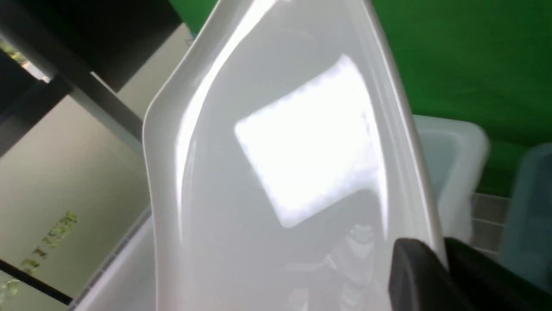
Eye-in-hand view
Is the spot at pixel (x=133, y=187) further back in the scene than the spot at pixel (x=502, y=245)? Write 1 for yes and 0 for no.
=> 1
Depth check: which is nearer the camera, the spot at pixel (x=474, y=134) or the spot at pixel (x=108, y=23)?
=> the spot at pixel (x=474, y=134)
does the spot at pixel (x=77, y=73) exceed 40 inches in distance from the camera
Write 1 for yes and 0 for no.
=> 1
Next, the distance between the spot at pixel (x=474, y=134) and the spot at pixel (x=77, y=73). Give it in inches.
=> 57.4 inches
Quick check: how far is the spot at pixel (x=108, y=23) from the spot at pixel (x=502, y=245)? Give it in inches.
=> 33.9 inches
